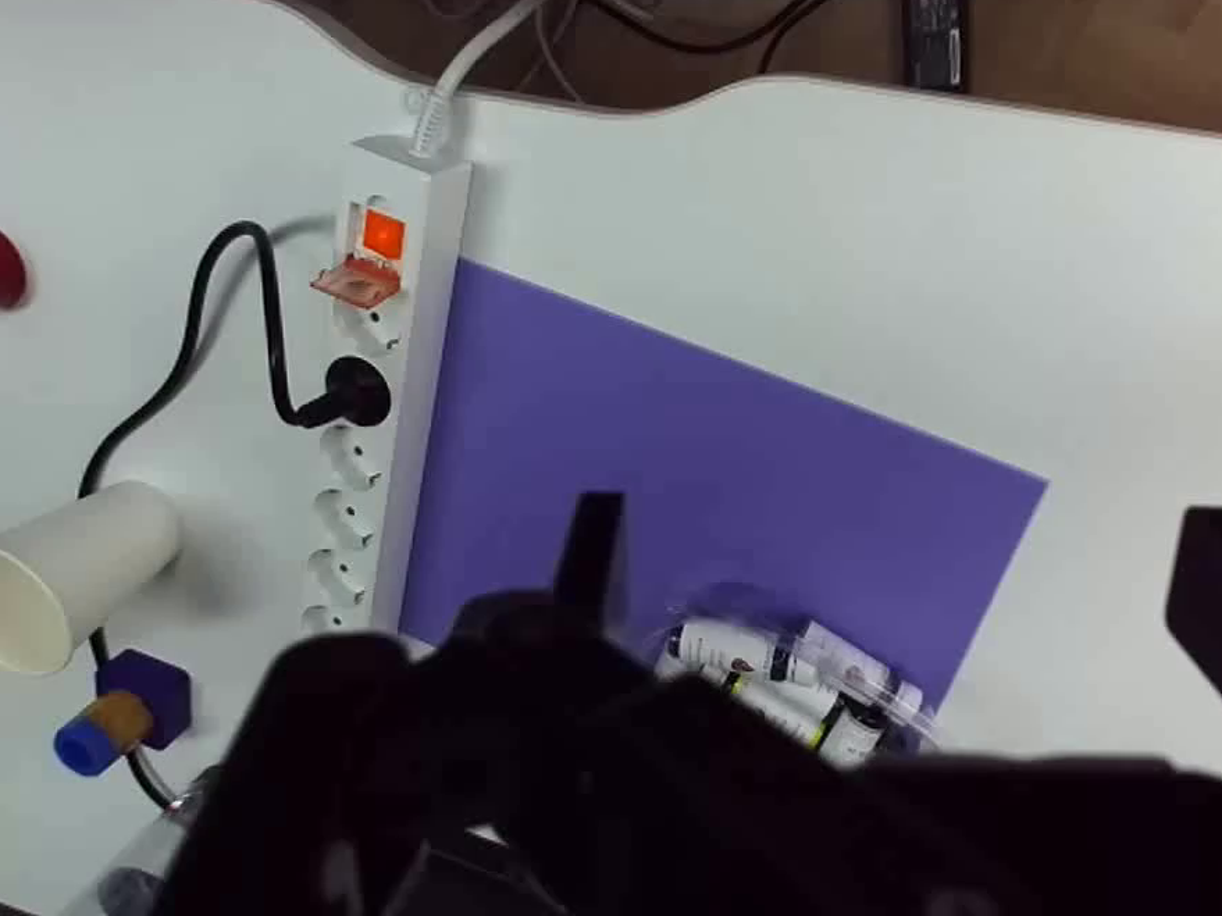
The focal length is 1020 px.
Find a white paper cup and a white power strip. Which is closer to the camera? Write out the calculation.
White paper cup: pixel (45, 577), depth ≈ 57.4 cm
White power strip: pixel (403, 205), depth ≈ 48.6 cm
Depths: 48.6 < 57.4
Closer: white power strip
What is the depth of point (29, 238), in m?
0.60
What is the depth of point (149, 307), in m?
0.60
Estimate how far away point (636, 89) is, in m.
1.24
